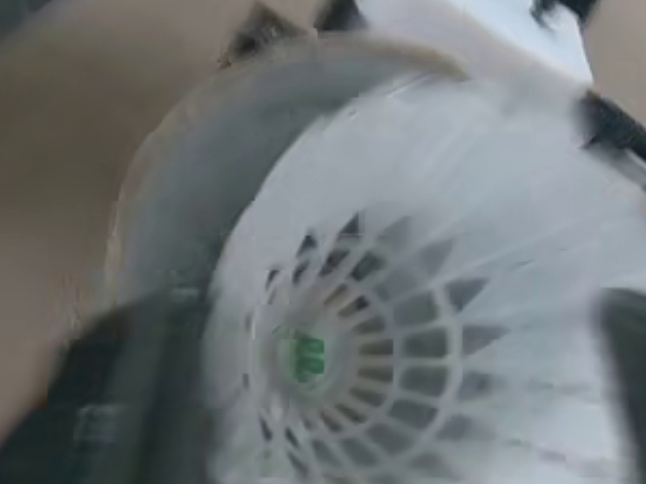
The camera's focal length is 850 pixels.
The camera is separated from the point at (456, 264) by 13.2 centimetres.
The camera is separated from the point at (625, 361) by 9.3 centimetres.
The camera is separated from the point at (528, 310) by 12.8 centimetres.
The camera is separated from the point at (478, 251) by 13.0 centimetres.
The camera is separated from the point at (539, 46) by 16.3 centimetres.
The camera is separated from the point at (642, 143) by 17.9 centimetres.
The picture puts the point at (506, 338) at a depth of 13.1 centimetres.
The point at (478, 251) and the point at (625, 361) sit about 4.0 centimetres from each other.
